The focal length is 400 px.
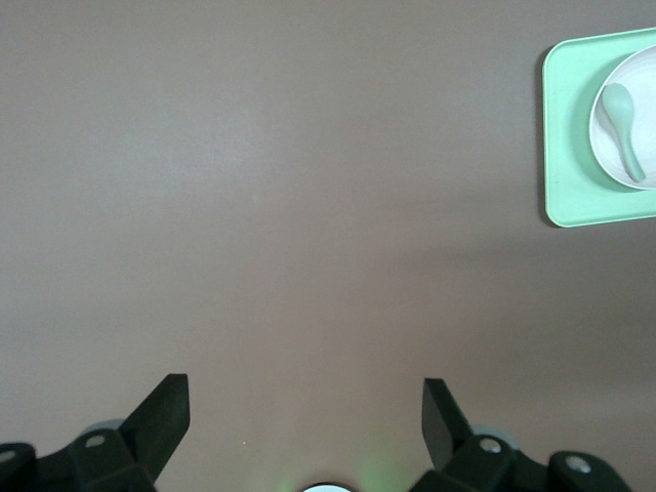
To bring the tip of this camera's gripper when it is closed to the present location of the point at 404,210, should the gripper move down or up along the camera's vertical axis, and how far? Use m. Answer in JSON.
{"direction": "up", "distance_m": 0.123}

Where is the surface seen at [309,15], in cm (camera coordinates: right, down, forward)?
(-3.1, -33.3, 55.9)

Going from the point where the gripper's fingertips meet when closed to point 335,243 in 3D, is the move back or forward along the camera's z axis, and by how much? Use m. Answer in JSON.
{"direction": "forward", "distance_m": 0.457}

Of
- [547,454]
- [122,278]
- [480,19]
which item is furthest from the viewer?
[547,454]

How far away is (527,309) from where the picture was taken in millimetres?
636

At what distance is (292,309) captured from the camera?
25.32 inches

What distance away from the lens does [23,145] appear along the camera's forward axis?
1.968ft

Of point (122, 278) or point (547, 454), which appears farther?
point (547, 454)

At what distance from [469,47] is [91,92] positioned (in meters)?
0.56

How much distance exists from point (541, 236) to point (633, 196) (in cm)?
14.6

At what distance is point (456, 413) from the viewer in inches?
4.86

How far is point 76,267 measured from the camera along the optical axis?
0.64 m

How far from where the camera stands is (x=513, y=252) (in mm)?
619

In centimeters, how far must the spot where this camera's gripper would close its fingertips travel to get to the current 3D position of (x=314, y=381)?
52.7

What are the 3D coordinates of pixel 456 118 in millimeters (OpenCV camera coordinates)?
(185, -195, 583)

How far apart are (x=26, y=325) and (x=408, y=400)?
651mm

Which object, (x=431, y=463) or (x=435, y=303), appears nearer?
(x=435, y=303)

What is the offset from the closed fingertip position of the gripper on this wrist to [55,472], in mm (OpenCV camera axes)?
(-60, -5, -63)

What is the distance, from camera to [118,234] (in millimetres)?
624

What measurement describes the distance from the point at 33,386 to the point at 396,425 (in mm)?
627

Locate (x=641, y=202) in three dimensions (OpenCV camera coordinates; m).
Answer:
(0.471, -0.073, 0.598)

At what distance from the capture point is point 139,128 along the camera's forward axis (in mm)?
593

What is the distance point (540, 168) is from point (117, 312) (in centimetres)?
70.6

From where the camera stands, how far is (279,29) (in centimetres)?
56.3

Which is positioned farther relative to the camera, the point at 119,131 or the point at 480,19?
the point at 119,131

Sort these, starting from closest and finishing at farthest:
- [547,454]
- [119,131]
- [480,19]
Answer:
1. [480,19]
2. [119,131]
3. [547,454]

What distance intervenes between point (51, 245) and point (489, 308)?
2.323 feet
